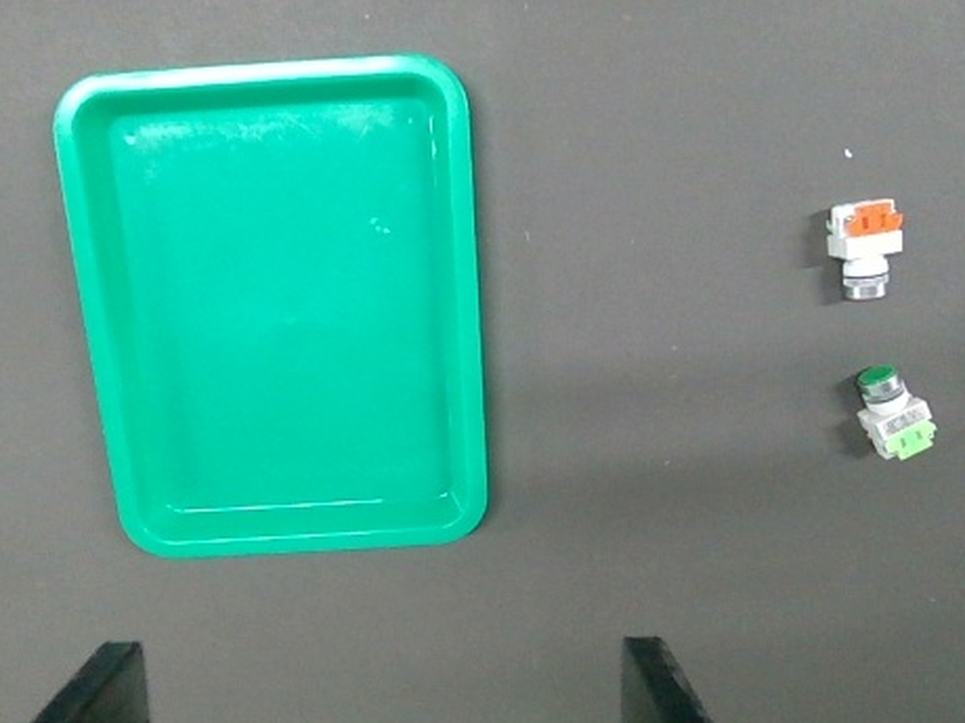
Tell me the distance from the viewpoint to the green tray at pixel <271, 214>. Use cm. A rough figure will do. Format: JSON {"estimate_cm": 55}
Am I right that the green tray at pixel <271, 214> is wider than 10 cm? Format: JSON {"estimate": true}
